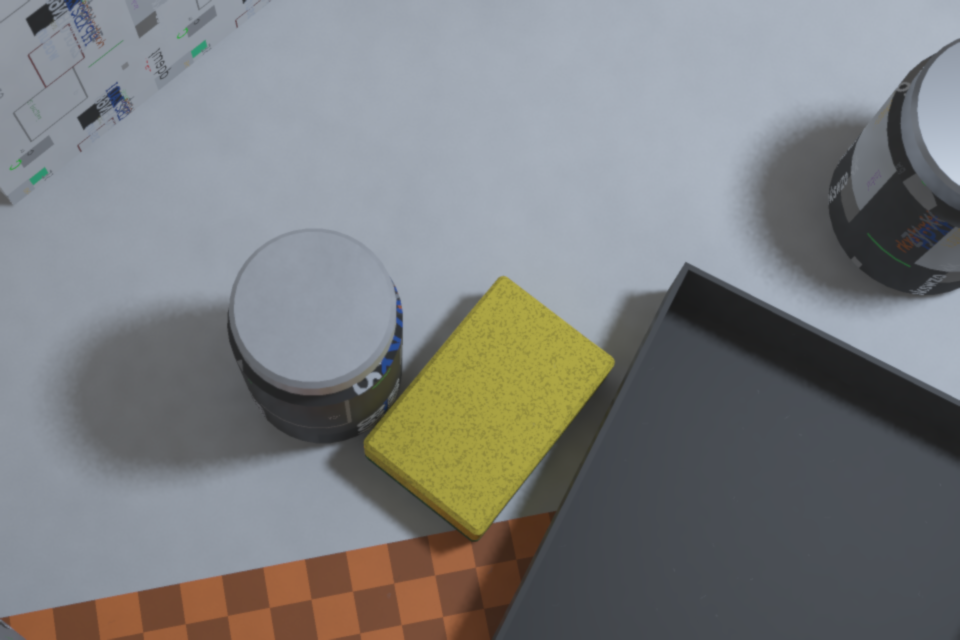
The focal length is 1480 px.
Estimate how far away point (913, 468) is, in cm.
61.8
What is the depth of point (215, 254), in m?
0.629
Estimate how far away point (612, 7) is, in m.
0.670
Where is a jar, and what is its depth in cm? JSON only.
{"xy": [317, 334], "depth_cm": 52.1}
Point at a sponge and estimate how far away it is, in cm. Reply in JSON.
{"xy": [487, 408], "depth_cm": 59.0}
